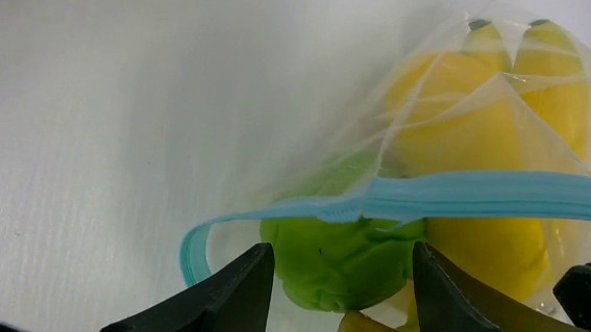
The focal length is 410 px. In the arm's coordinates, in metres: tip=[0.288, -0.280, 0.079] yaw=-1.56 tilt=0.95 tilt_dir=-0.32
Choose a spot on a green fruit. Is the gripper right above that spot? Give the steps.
Green fruit: at (344, 235)
Where the gripper would land: (341, 251)
Gap right in the picture ≈ -0.001 m
Gap up in the picture ≈ 0.006 m
Picture right, in the arm's axes = (cos(yaw), sin(yaw)) = (cos(-1.56), sin(-1.56)) = (0.011, -1.000)
Picture up, in the arm's axes = (-sin(yaw), cos(yaw)) = (1.000, 0.011)
Move = gap right × picture right + gap up × picture up = -0.001 × (0.011, -1.000) + 0.006 × (1.000, 0.011) = (0.006, 0.001) m
Target = tip + move = (0.288, -0.280) + (0.006, 0.001) = (0.294, -0.279) m
Distance to move = √(0.006² + 0.001²) = 0.006 m
Lined up (within 0.02 m)? 0.006 < 0.02, so yes
